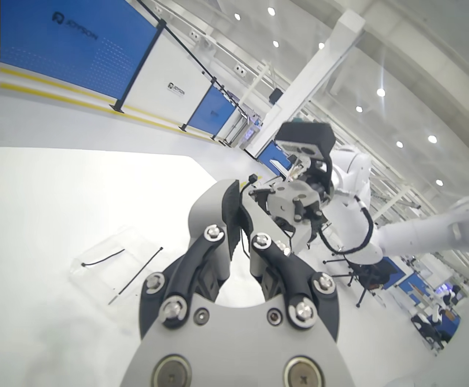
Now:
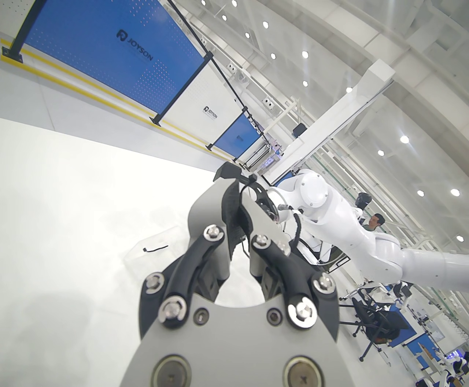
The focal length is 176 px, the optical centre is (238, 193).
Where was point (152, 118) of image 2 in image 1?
[113, 106]
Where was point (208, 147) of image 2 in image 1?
[182, 128]
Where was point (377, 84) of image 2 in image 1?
[348, 36]
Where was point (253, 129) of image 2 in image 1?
[227, 101]
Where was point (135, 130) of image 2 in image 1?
[95, 122]
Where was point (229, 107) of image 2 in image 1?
[196, 80]
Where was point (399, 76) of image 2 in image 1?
[370, 26]
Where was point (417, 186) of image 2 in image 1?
[396, 138]
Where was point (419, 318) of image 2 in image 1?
[407, 260]
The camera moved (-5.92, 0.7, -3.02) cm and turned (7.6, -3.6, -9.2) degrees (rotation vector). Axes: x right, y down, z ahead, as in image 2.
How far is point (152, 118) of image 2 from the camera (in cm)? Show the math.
In image 1: (113, 106)
Lens distortion: too large to triangulate
Estimated depth ~ 225.8 cm
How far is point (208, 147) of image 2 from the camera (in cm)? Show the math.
In image 1: (182, 128)
Lens distortion: small
With the camera's turn undone = (182, 128) rotated by (-7.6, 3.6, 9.2) degrees = (205, 147)
Shift in x = 205 - 208 = -3 px, too small to triangulate
Estimated depth ~ 345.8 cm
